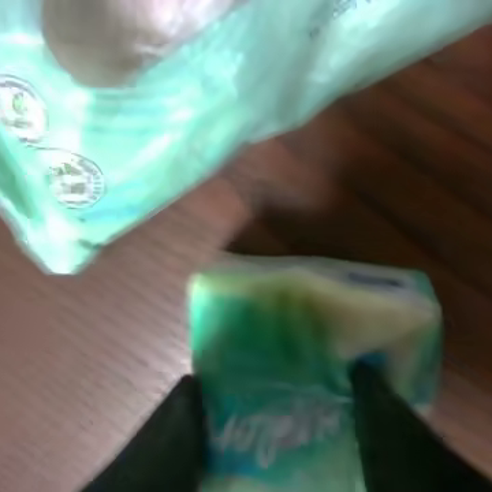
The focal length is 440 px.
Estimate the sideways and vertical offset of the pale green wipes packet at (86, 155) from the gripper's line of sight.
A) left by 0.034 m, then down by 0.051 m
B) right by 0.034 m, then down by 0.051 m
C) left by 0.034 m, then up by 0.051 m
D) right by 0.034 m, then up by 0.051 m
C)
How much more must the gripper move forward for its fingers to be level with the pale green wipes packet at (86, 155)?
0.012 m.
